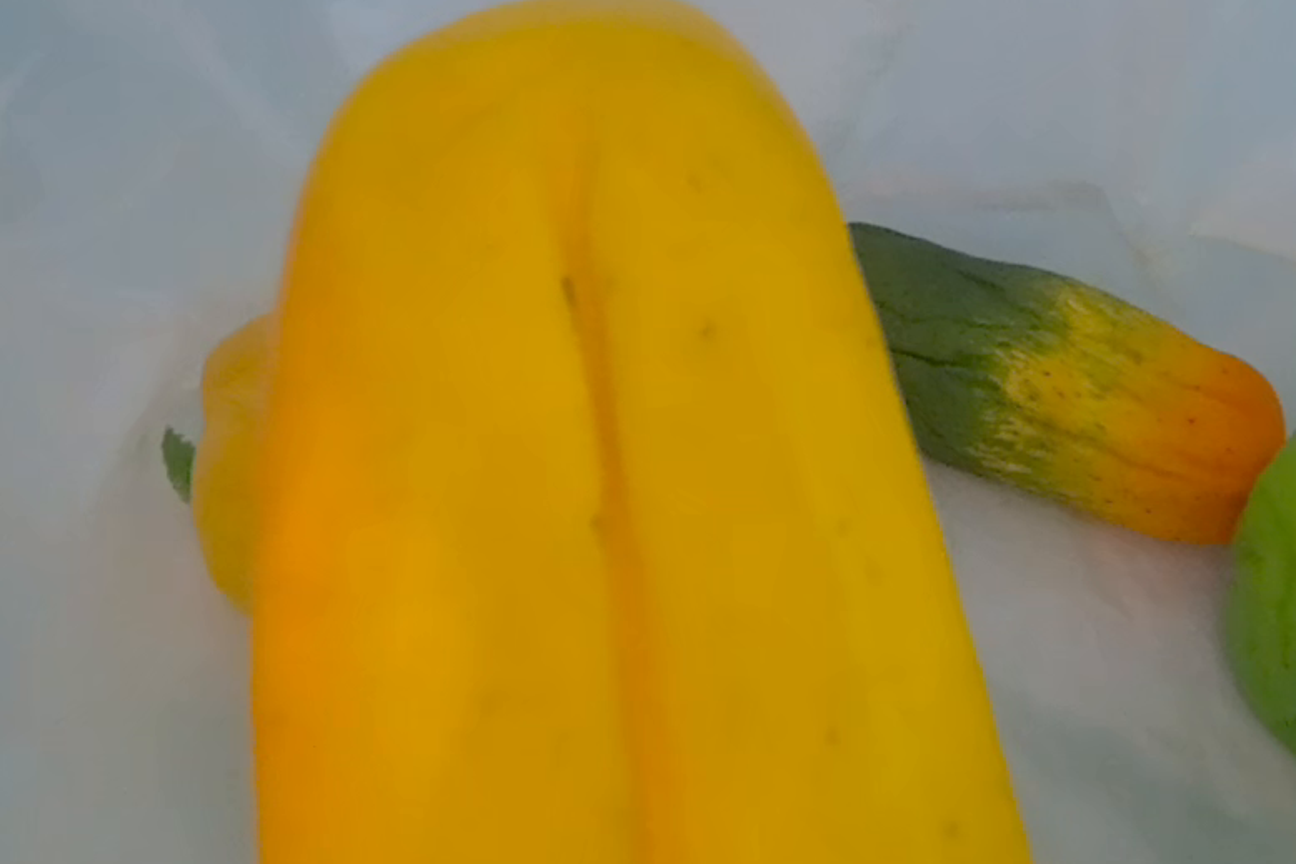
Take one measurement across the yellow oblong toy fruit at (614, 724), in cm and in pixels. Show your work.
Real size: about 4.5 cm
Edge pixels: (258, 754), (985, 694)
Size in the image = sqrt((985 - 258)^2 + (754 - 694)^2) = 729 px
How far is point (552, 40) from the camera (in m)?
0.085
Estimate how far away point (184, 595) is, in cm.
26.6
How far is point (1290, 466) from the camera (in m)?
0.222
